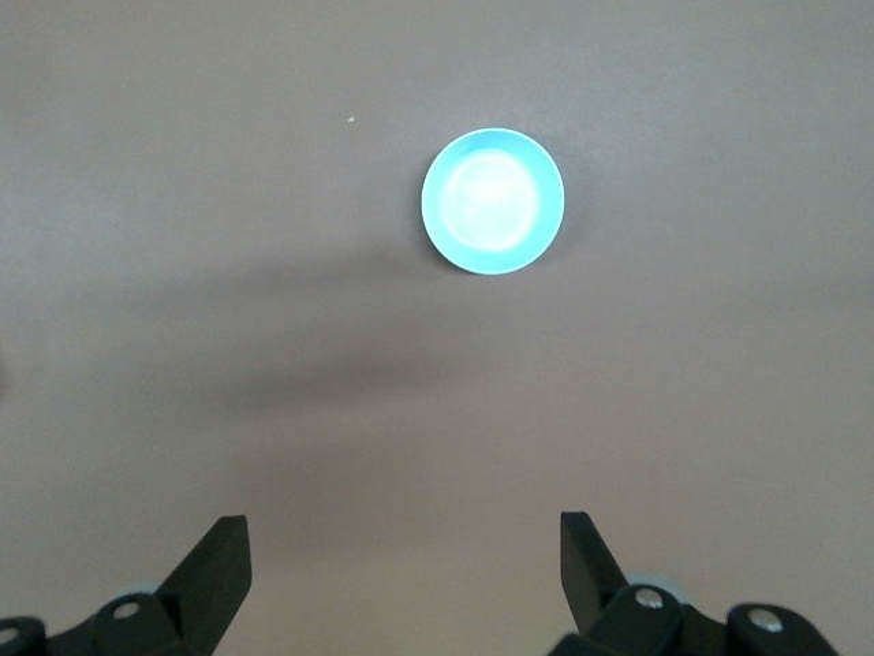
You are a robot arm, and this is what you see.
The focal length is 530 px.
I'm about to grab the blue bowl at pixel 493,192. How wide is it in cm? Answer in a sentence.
Measured across, the blue bowl at pixel 493,192 comes to 12.2 centimeters.

